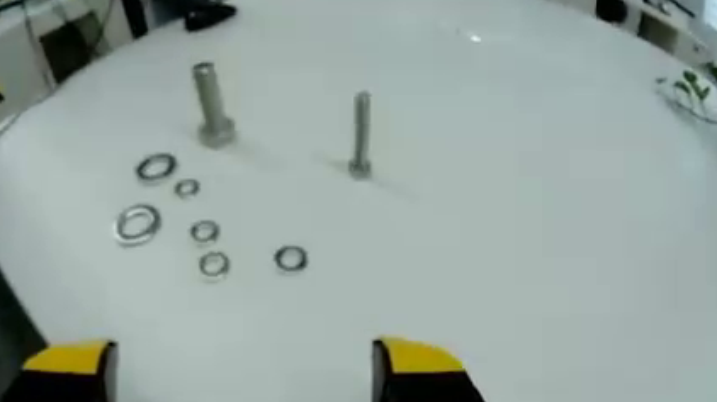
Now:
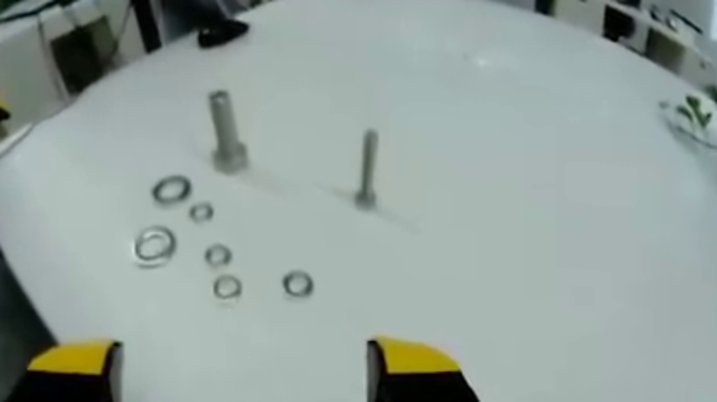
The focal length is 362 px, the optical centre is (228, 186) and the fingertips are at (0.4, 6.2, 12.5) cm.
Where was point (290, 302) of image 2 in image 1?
[282, 277]
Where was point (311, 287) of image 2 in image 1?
[305, 261]
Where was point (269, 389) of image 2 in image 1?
[262, 371]
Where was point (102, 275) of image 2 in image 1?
[85, 257]
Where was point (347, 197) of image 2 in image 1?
[340, 167]
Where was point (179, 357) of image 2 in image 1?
[165, 339]
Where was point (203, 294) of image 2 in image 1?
[188, 271]
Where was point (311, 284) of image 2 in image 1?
[305, 257]
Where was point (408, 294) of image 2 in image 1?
[407, 266]
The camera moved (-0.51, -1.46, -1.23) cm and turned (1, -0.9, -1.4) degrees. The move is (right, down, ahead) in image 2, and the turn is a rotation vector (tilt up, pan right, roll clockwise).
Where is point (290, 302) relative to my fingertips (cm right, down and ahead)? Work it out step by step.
Same point in image 1: (282, 277)
Lens distortion: too large to triangulate
Estimated depth ≈ 20.4 cm
Right of the camera ≈ 3.7 cm
Down from the camera ≈ 6.9 cm
Offset = (right, down, depth) - fingertips = (3.7, 6.9, 20.4) - (0.4, 6.2, 12.5) = (3.3, 0.7, 7.9) cm
Between the fingers? no
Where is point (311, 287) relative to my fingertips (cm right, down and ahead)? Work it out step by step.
Same point in image 1: (305, 261)
Lens distortion: too large to triangulate
Estimated depth ≈ 21.0 cm
Right of the camera ≈ 5.1 cm
Down from the camera ≈ 6.2 cm
Offset = (right, down, depth) - fingertips = (5.1, 6.2, 21.0) - (0.4, 6.2, 12.5) = (4.7, 0.0, 8.5) cm
Between the fingers? no
